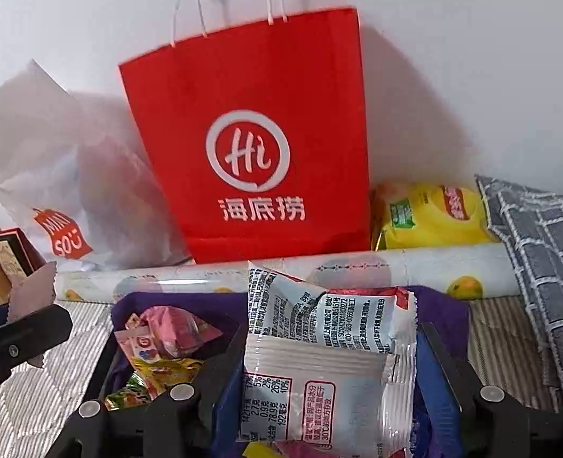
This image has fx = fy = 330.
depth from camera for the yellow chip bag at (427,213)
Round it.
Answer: 14 in
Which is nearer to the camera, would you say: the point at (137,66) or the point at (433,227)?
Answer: The point at (137,66)
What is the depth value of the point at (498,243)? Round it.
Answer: 12 in
